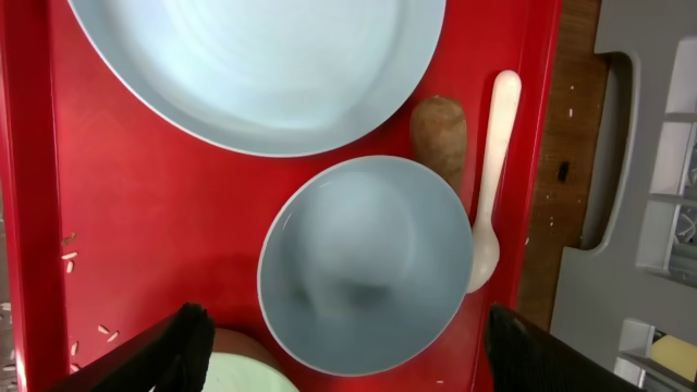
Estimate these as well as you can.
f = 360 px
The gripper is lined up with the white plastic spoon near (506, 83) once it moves 4.2 inches to the right and 1.5 inches up.
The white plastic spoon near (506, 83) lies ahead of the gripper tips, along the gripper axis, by 6.8 inches.
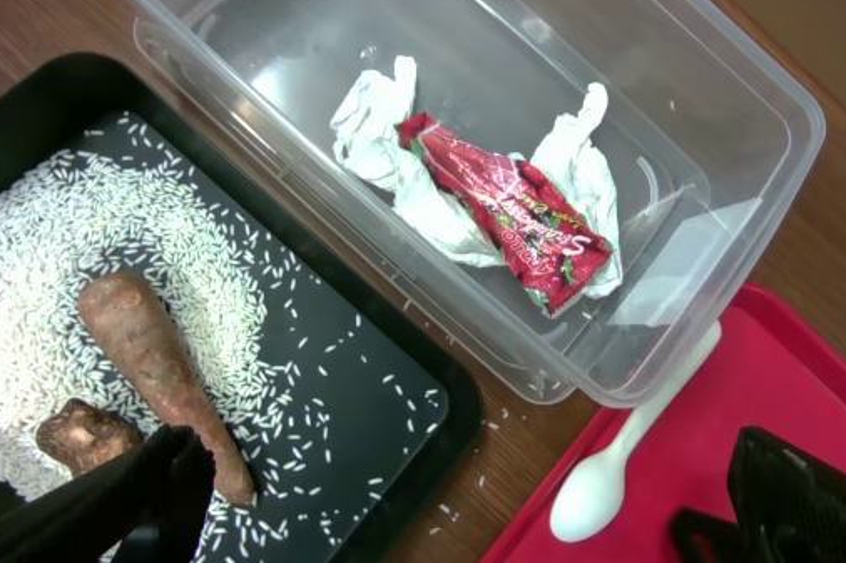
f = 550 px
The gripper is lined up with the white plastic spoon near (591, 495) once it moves 2.6 inches to the right and 6.5 inches down.
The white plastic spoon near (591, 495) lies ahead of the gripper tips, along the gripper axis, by 5.4 inches.
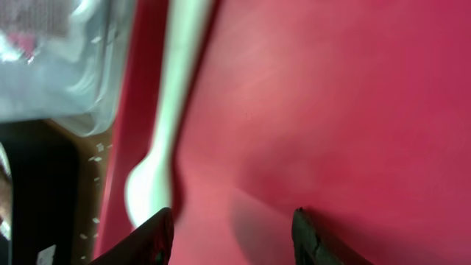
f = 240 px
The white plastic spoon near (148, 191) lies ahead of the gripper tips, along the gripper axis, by 1.5 inches.
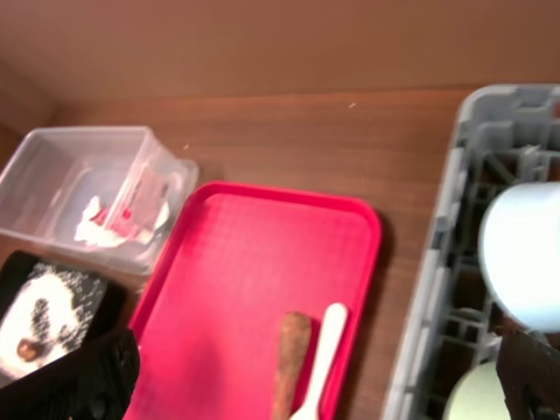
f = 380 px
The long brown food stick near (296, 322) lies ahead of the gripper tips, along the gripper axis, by 9.4 inches.
